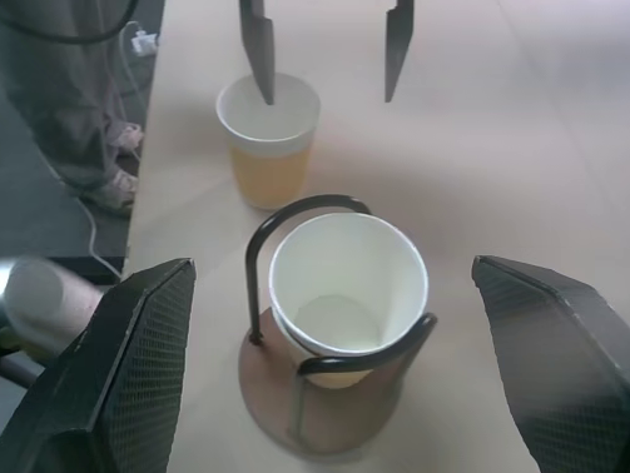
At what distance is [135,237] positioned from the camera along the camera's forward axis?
1.162 feet

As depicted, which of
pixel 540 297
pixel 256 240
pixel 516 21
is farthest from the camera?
pixel 516 21

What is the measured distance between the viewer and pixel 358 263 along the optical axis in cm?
27.3

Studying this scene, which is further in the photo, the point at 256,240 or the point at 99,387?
the point at 256,240

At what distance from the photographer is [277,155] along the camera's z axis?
1.073 ft

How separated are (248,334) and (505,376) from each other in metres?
0.237

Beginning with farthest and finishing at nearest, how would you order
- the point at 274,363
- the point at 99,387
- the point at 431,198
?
the point at 431,198 > the point at 274,363 > the point at 99,387

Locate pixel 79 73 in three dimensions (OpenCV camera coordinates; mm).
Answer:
(-496, -344, 1007)

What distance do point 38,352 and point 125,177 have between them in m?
0.923

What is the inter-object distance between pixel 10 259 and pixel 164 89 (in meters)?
0.209

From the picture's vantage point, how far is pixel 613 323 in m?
0.072

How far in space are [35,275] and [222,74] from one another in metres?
0.254

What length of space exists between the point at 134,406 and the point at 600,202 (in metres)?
0.430

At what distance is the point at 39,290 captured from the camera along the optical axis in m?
0.434

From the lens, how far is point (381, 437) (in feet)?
0.952

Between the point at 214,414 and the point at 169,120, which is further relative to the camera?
the point at 169,120

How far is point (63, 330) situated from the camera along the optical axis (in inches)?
17.45

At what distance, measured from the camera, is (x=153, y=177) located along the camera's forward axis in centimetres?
38.5

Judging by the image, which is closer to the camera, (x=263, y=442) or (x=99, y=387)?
(x=99, y=387)

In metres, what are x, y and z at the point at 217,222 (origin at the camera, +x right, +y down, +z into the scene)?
(-0.073, -0.011, 0.369)

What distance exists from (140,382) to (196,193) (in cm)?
32.4

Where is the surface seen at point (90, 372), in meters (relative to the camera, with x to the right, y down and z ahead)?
(-0.029, 0.018, 0.062)

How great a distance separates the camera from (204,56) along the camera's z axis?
47.6cm
